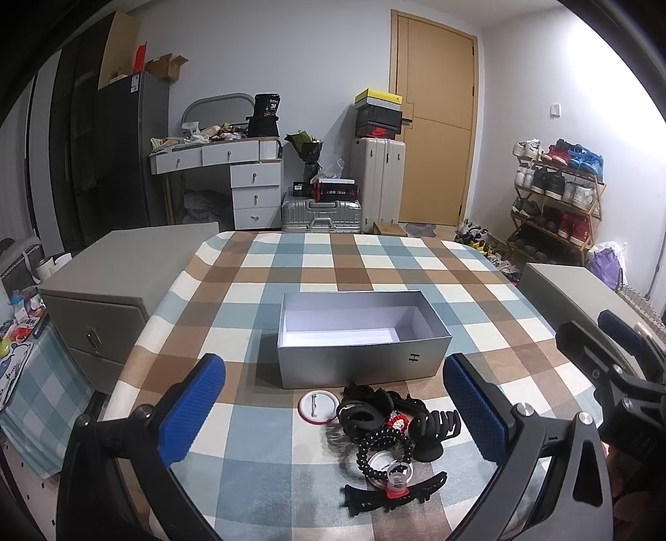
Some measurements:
camera range to the point at <535, 342> - 32 centimetres
closest to lens, the point at <228, 227> or the point at <254, 266> - the point at <254, 266>
the point at <475, 155> camera range - 199 centimetres
lens-to-point at <177, 124> distance - 153 centimetres
distance camera to the point at <491, 304> - 42 centimetres
